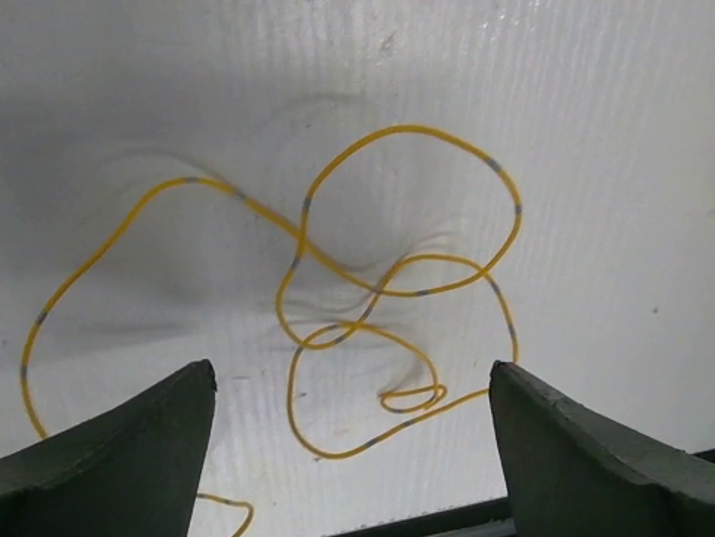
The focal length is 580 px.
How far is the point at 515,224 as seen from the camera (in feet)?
0.586

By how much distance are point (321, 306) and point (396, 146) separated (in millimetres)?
50

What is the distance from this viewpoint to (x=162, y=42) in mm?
130

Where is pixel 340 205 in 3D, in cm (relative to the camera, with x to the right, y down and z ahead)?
(-0.5, -1.7, 15.9)

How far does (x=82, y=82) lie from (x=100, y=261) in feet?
0.141

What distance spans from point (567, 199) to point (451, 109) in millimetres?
51

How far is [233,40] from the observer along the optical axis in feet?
0.441

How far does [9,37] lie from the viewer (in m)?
0.122

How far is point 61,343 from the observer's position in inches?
5.99

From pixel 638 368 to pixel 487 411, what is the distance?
66 millimetres

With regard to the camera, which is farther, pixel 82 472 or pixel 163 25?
pixel 163 25

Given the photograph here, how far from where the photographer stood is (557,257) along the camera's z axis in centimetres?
18.9

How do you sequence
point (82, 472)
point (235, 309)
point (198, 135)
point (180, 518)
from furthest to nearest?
point (235, 309), point (198, 135), point (180, 518), point (82, 472)

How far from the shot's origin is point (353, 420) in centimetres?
19.4

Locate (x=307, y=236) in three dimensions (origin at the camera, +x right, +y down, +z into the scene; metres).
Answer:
(-0.014, -0.009, 0.160)

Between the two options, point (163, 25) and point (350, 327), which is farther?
point (350, 327)

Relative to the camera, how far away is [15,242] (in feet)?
0.454

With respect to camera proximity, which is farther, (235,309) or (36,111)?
(235,309)

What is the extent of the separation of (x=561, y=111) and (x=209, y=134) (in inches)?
3.82

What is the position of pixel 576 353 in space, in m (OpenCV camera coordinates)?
(0.080, 0.031, 0.211)

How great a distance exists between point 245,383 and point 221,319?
0.078 ft

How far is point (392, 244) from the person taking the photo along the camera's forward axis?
0.169 meters

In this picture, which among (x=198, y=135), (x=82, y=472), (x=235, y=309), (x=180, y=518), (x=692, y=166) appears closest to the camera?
(x=82, y=472)
